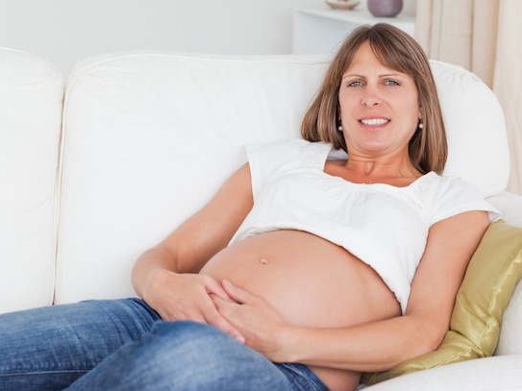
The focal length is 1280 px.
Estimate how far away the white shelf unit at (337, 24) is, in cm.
412.7
